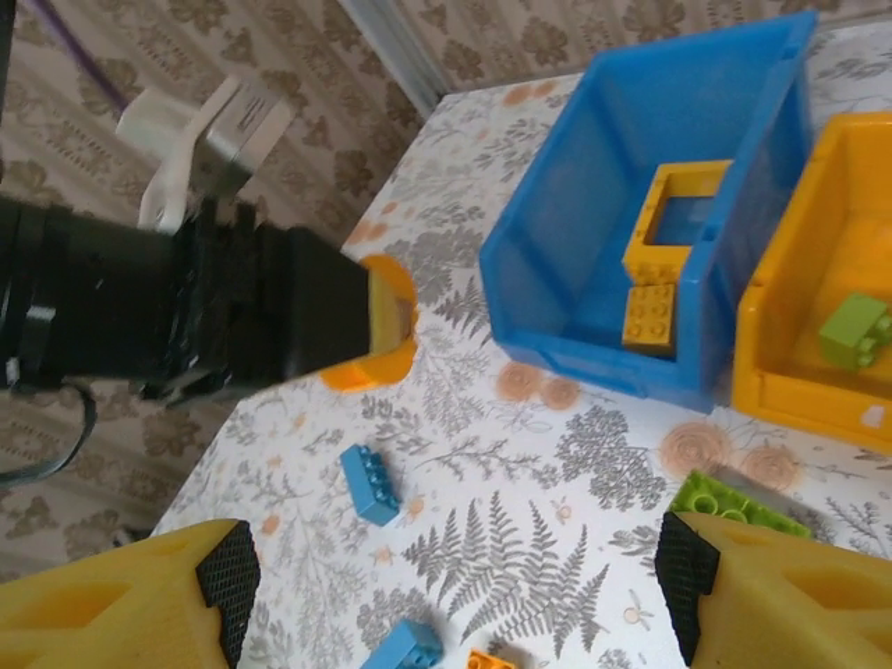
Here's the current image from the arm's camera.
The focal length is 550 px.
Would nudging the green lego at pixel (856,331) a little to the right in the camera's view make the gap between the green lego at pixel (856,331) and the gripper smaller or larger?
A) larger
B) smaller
A) larger
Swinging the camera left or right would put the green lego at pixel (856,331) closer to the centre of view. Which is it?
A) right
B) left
A) right
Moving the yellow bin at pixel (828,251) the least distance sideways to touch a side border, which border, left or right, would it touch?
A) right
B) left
A) right
